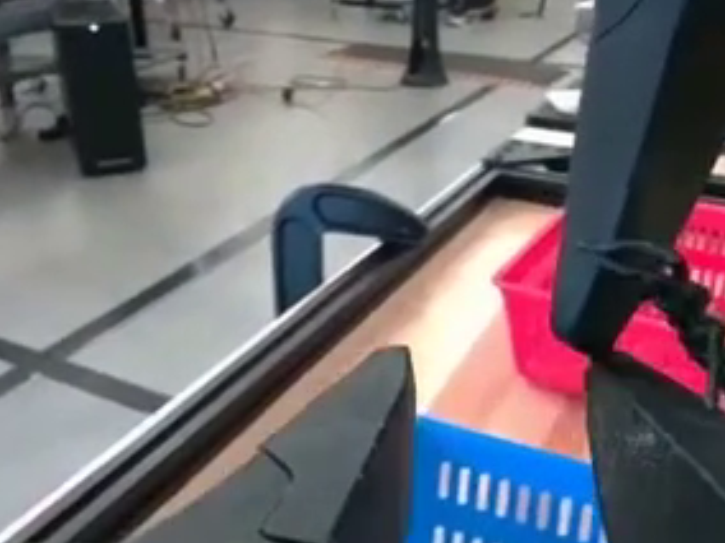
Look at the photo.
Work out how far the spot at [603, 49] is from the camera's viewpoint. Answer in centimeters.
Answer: The spot at [603, 49] appears at a camera distance of 9.7cm.
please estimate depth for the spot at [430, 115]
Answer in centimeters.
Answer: The distance from the camera to the spot at [430, 115] is 390.3cm.
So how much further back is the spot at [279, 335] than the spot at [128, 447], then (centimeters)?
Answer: The additional distance from the camera to the spot at [279, 335], beyond the spot at [128, 447], is 7.7cm.
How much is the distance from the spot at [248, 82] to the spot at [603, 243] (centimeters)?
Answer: Taking depth into account, the spot at [248, 82] and the spot at [603, 243] are 457.8cm apart.
